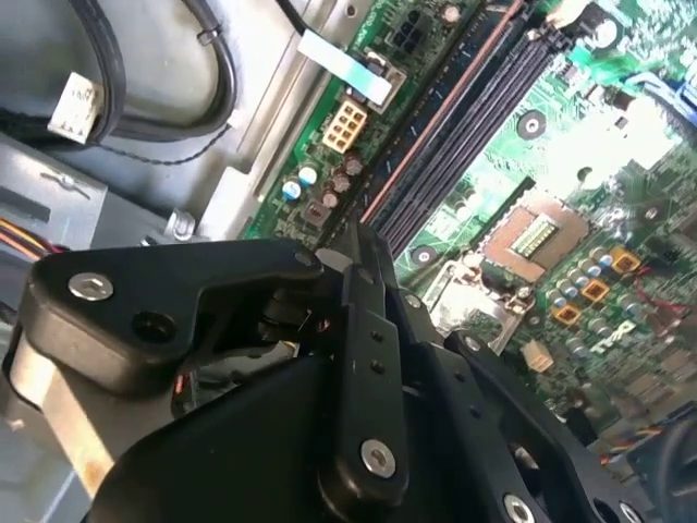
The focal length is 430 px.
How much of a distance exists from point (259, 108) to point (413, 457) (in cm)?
16.2

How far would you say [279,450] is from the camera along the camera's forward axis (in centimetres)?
6.5

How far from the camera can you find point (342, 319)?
96 mm

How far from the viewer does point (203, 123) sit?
0.19m

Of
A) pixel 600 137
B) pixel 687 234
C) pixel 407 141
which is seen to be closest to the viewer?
pixel 407 141

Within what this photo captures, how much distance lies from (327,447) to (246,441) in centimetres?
1.2

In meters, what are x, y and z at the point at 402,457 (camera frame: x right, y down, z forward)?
(0.008, 0.029, 0.064)

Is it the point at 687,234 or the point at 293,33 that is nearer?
the point at 293,33

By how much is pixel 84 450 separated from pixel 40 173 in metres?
0.12

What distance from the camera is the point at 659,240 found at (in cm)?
20.4

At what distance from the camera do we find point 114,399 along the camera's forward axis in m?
0.07

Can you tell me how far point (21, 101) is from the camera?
191 mm

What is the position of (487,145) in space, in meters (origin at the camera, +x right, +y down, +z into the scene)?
(0.059, -0.049, 0.182)

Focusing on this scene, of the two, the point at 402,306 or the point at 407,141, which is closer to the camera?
the point at 402,306

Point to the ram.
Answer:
[389,190]

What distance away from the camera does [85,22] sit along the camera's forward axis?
0.486 ft

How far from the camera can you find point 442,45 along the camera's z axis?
0.528 feet

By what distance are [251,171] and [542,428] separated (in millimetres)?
158
